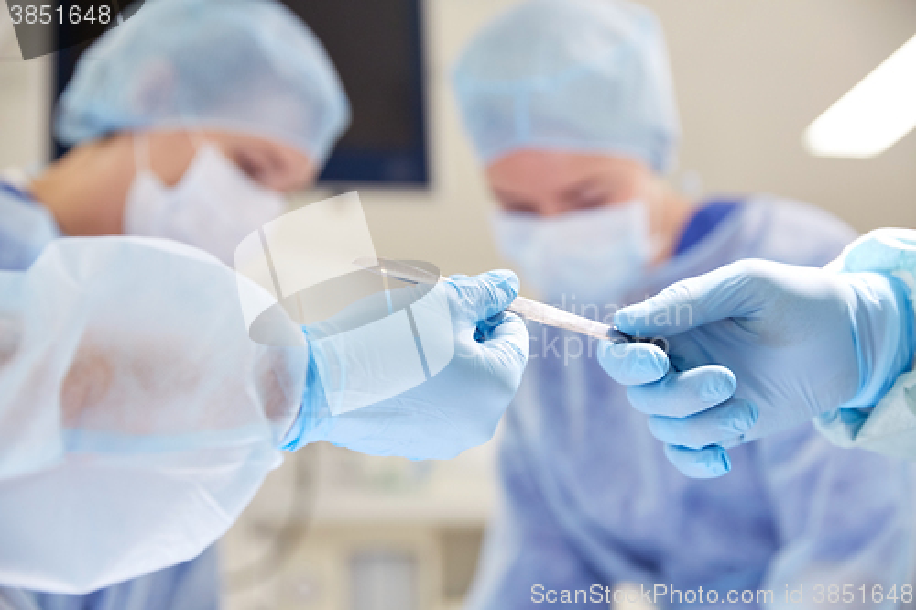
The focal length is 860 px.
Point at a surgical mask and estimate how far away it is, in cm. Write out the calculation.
Location: (579, 251)
Endpoints: (499, 248), (656, 251)
Apparent size = √((656 − 499)² + (251 − 248)²) = 157 px
Actual size ≈ 14.2 cm
Distance from the camera = focal length × actual size / apparent size = 860 × 14.2 / 157 = 77.8 cm
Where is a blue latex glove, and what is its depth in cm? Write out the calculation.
Location: (444, 394)
Endpoints: (290, 449), (523, 323)
Apparent size = √((523 − 290)² + (449 − 323)²) = 265 px
Actual size ≈ 12.4 cm
Distance from the camera = focal length × actual size / apparent size = 860 × 12.4 / 265 = 40.2 cm
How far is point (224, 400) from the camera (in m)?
0.381
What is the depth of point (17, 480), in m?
0.371
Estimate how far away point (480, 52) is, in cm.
77.2
